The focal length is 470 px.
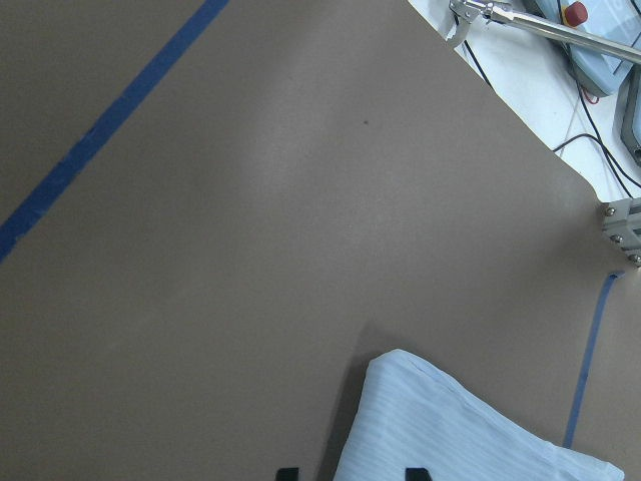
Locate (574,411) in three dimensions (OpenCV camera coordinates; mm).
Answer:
(205, 136, 375)

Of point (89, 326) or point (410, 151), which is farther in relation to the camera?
point (410, 151)

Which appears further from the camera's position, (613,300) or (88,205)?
(613,300)

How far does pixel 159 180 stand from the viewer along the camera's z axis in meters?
0.246

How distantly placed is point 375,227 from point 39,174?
193mm

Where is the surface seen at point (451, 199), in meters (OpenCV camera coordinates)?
(0.097, -0.032, 0.349)

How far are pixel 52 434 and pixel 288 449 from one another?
4.58 inches

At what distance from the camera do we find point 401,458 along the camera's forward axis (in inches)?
11.32

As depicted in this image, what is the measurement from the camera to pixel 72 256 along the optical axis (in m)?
0.219

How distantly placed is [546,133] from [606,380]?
0.329 metres

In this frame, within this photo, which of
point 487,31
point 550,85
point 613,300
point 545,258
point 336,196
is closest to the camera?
point 336,196

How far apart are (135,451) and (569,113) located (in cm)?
65.3

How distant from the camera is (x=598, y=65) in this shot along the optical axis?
62.7 cm

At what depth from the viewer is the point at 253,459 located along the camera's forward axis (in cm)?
24.5

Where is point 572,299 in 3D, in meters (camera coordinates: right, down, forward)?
(0.215, 0.048, 0.398)

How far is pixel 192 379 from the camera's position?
237 millimetres

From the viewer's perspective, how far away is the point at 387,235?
31.4 cm

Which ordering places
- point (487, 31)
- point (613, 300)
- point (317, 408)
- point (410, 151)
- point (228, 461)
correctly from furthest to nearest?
point (487, 31) → point (613, 300) → point (410, 151) → point (317, 408) → point (228, 461)

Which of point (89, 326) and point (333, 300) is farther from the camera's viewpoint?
point (333, 300)

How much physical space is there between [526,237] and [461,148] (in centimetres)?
9.3

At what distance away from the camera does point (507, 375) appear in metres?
0.346

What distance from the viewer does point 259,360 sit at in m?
0.255

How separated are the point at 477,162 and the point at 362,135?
0.109 metres
